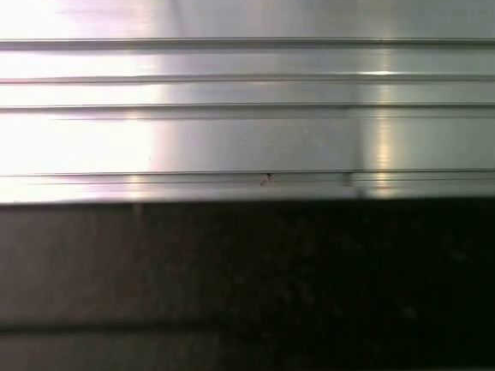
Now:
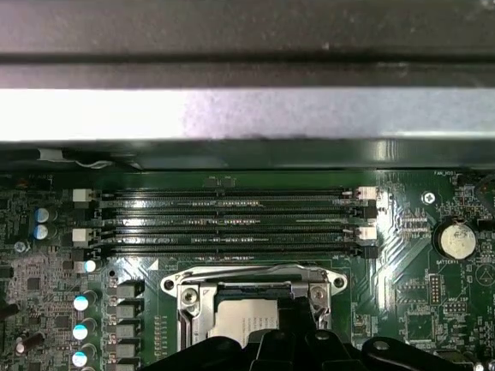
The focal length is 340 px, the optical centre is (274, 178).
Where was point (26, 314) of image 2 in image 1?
out of view
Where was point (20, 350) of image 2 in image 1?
out of view
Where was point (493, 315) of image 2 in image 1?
out of view
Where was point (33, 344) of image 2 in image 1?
out of view
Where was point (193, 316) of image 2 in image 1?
out of view
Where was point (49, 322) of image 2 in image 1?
out of view
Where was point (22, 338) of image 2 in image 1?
out of view
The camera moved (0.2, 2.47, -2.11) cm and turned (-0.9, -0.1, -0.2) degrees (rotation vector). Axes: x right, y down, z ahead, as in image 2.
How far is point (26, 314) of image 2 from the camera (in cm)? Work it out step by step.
Match in image 1: out of view, so can't triangulate
Depth ≈ 18.4 cm
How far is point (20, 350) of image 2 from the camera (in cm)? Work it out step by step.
Match in image 1: out of view, so can't triangulate
Depth ≈ 17.2 cm
